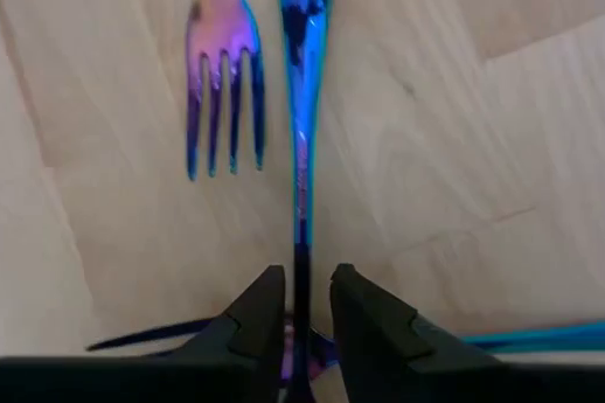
Sideways distance, fingertips to the purple fork at column 222, row 29?
Answer: left: 26 mm
How much should the claw move across and up or down to aim at the slim blue utensil handle at column 304, row 175?
Answer: left: 1 mm, up: 25 mm
Which vertical way does the arm shift, in its camera's picture, to aim straight at the purple fork at column 222, row 29?
Answer: up
How far should I advance the hand so its fingertips are level with the purple fork at column 222, row 29?
Answer: 37 mm
